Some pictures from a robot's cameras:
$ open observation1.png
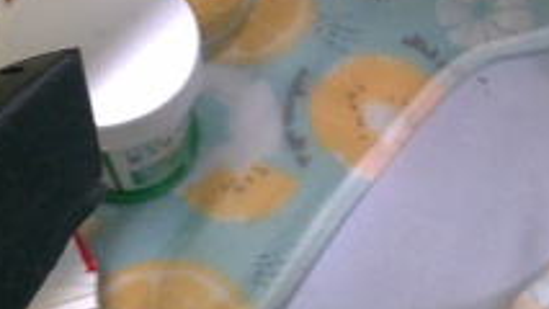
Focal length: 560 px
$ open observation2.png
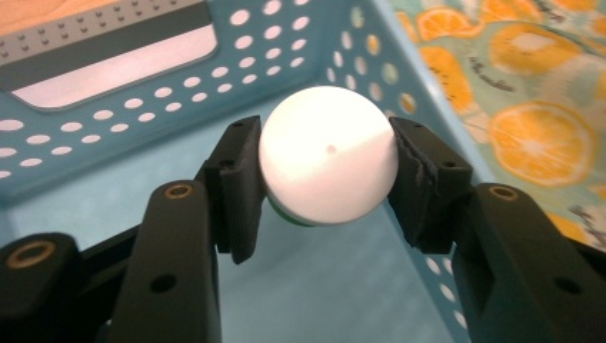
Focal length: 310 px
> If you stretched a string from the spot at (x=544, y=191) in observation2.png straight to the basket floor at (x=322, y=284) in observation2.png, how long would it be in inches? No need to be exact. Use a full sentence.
Between the spot at (x=544, y=191) in observation2.png and the basket floor at (x=322, y=284) in observation2.png, the distance is 5 inches.
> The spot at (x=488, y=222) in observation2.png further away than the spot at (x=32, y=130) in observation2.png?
no
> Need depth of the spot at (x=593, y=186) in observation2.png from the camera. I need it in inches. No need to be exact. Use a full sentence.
The range from the camera to the spot at (x=593, y=186) in observation2.png is 6 inches.
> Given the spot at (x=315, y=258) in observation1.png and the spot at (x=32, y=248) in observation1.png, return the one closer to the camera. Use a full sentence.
Between the spot at (x=315, y=258) in observation1.png and the spot at (x=32, y=248) in observation1.png, the lens is nearest to the spot at (x=32, y=248) in observation1.png.
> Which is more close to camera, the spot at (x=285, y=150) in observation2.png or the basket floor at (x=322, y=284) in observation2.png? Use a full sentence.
Of the spot at (x=285, y=150) in observation2.png and the basket floor at (x=322, y=284) in observation2.png, nearest the camera position is the spot at (x=285, y=150) in observation2.png.
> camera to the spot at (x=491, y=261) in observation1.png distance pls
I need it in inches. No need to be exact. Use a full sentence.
The estimated depth of the spot at (x=491, y=261) in observation1.png from the camera is 6 inches.
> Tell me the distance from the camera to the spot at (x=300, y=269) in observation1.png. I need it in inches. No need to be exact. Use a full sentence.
The picture puts the spot at (x=300, y=269) in observation1.png at a depth of 6 inches.
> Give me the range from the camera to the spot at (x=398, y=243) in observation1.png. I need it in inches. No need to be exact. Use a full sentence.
From the lens, the spot at (x=398, y=243) in observation1.png is about 6 inches away.
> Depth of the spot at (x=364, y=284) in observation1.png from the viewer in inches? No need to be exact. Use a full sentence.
The picture puts the spot at (x=364, y=284) in observation1.png at a depth of 6 inches.
